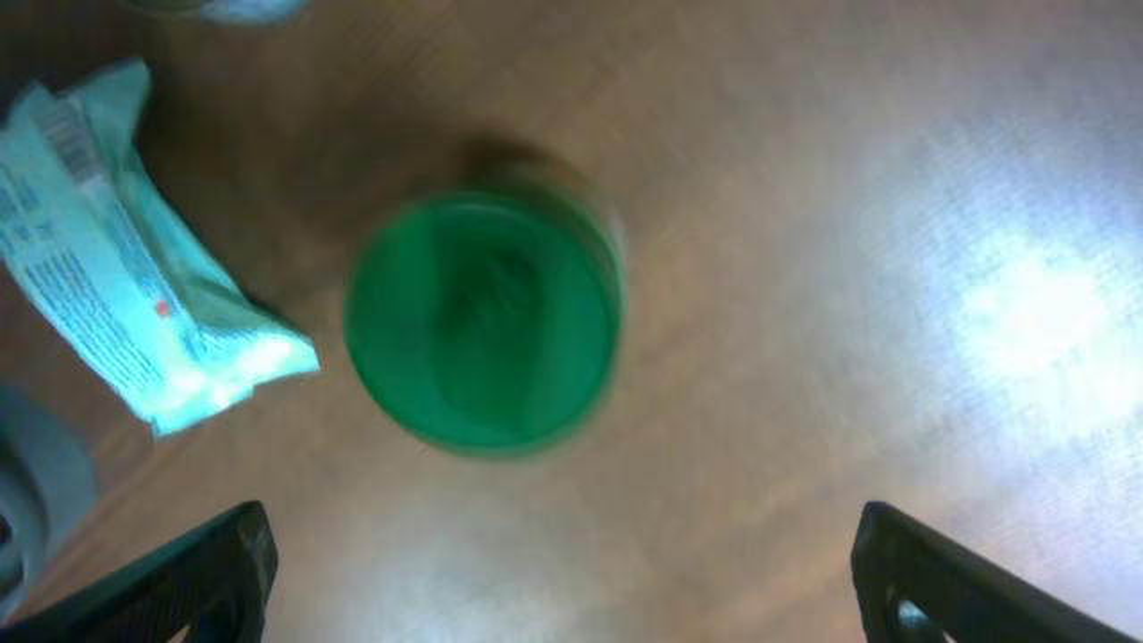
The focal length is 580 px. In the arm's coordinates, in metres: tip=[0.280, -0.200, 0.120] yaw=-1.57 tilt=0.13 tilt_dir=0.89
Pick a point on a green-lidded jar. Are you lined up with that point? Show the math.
Green-lidded jar: pixel (486, 297)
Spot straight below the gripper: (585, 402)
Offset right in the image ≈ -0.022 m
Offset up in the image ≈ 0.025 m
Image right, in the arm's axes = (cos(yaw), sin(yaw)) = (cos(-1.57), sin(-1.57)) = (0.001, -1.000)
Image up, in the arm's axes = (-sin(yaw), cos(yaw)) = (1.000, 0.001)
Move = offset right · image right + offset up · image up = -0.022 · (0.001, -1.000) + 0.025 · (1.000, 0.001) = (0.025, 0.022) m
Goal = tip + move = (0.280, -0.200) + (0.025, 0.022) = (0.305, -0.178) m
Distance to move = √(0.025² + 0.022²) = 0.033 m
Lined up (within 0.02 m)? 0.033 ≥ 0.02, so no
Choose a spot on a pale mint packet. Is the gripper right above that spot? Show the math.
Pale mint packet: pixel (140, 300)
Spot straight below the gripper: (585, 402)
Offset right in the image ≈ -0.158 m
Offset up in the image ≈ 0.002 m
Image right, in the arm's axes = (cos(yaw), sin(yaw)) = (cos(-1.57), sin(-1.57)) = (0.001, -1.000)
Image up, in the arm's axes = (-sin(yaw), cos(yaw)) = (1.000, 0.001)
Move = offset right · image right + offset up · image up = -0.158 · (0.001, -1.000) + 0.002 · (1.000, 0.001) = (0.002, 0.158) m
Goal = tip + move = (0.280, -0.200) + (0.002, 0.158) = (0.282, -0.042) m
Distance to move = √(0.002² + 0.158²) = 0.158 m
Lined up (within 0.02 m)? 0.158 ≥ 0.02, so no
